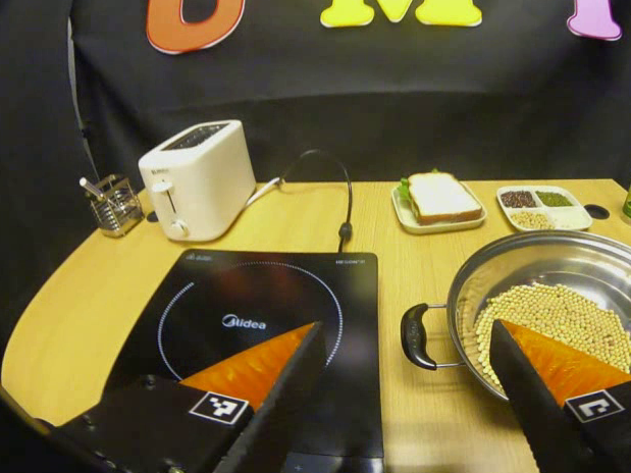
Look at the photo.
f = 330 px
Question: how far away is the cooktop at (255, 330) from the spot at (359, 390)
Answer: 11.2 cm

Question: distance camera the spot at (359, 390)
Answer: 23.1 cm

Question: The cooktop at (255, 330) — depth?
Answer: 29.3 cm

